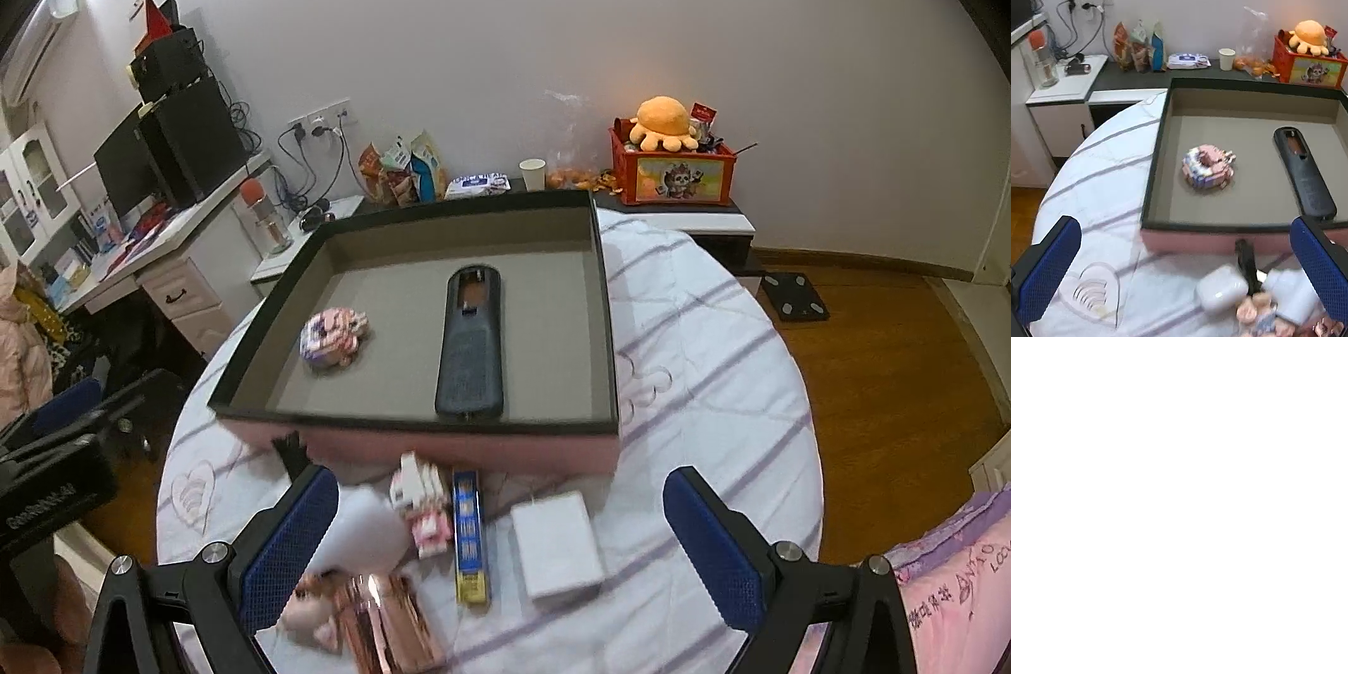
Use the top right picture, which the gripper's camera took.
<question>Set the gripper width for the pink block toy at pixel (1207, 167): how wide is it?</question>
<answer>6.1 cm</answer>
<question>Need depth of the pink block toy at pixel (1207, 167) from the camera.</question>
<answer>29.1 cm</answer>
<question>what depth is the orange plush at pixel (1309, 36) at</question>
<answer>92.4 cm</answer>
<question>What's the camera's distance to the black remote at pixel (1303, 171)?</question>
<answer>28.6 cm</answer>
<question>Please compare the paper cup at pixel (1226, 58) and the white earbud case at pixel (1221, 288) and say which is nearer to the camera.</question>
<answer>the white earbud case</answer>
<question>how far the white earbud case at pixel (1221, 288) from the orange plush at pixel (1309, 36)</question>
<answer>107.3 cm</answer>
